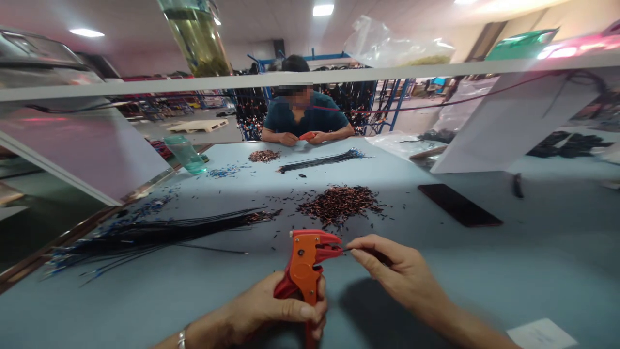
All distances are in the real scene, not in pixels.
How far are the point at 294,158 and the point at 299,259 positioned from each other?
0.537 meters

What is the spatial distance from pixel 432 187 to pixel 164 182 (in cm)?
88.4

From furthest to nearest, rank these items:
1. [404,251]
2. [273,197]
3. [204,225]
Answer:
1. [273,197]
2. [204,225]
3. [404,251]

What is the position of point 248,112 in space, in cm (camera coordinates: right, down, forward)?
(-66.1, -101.5, 185.7)

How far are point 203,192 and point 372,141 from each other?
2.623 feet

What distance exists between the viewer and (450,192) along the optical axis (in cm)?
42.1

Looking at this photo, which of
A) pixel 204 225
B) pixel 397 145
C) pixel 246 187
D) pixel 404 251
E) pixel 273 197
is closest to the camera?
pixel 404 251

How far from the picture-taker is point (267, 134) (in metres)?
0.830

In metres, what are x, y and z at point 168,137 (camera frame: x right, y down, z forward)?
(-0.439, -0.166, 0.501)

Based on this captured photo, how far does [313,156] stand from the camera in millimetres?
678

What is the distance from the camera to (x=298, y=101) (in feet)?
2.463

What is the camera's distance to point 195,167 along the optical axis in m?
0.590

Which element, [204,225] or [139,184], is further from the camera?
[139,184]

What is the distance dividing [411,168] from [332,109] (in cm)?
56.6

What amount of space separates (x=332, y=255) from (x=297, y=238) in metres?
0.055

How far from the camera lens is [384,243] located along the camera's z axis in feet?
0.628

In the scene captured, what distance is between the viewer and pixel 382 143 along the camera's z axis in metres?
0.757

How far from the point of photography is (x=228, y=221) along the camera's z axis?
1.186 ft

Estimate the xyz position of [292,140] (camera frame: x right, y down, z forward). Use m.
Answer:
(-0.047, -0.219, 0.706)

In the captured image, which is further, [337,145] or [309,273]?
[337,145]

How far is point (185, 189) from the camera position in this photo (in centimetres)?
50.6

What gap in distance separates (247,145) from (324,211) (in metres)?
0.674

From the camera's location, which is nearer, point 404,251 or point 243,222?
point 404,251
